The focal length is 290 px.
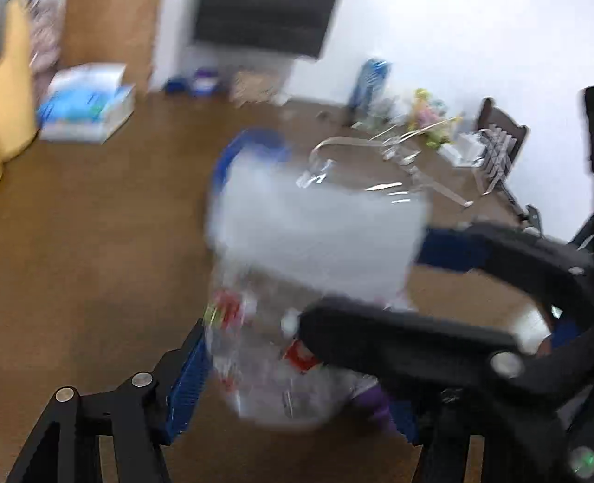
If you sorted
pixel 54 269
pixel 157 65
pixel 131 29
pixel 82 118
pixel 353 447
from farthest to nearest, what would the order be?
pixel 157 65 → pixel 131 29 → pixel 82 118 → pixel 54 269 → pixel 353 447

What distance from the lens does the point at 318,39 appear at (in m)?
0.444

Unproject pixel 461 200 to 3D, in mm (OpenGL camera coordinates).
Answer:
(341, 87, -518)

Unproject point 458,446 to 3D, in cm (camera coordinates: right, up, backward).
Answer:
(3.6, -4.5, -4.4)

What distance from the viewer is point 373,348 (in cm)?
6.1

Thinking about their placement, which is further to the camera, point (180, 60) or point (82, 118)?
point (180, 60)

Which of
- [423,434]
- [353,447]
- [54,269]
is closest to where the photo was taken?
[423,434]

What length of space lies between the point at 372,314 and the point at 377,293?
0.118ft

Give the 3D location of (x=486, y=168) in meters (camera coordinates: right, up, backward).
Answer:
(0.633, 0.248, -0.784)

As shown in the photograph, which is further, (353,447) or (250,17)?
(250,17)

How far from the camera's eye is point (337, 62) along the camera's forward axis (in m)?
0.627

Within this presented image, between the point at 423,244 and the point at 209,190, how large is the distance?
25.3 cm

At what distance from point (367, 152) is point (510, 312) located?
1.247 ft

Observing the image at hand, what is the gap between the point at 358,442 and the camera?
16.2 cm

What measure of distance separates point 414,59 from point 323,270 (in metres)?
0.862

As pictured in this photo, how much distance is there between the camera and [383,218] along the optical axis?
3.70 inches

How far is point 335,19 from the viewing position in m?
0.532

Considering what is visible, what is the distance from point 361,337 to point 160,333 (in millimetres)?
170

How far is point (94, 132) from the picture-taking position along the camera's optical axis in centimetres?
31.1

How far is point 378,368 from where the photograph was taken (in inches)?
2.38

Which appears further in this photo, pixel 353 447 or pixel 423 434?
pixel 353 447

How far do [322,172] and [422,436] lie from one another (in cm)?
38.0

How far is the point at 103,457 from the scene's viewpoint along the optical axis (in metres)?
0.106
